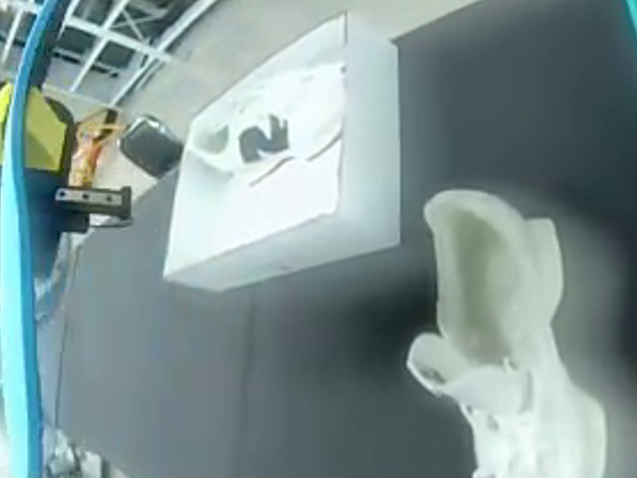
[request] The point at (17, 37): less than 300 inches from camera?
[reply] Yep.
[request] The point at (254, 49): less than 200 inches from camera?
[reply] Yep.
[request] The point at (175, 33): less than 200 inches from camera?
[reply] Yep.
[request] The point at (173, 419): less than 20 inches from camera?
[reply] Nope.
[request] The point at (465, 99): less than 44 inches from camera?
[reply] Yep.
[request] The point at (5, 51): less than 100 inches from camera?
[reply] Nope.
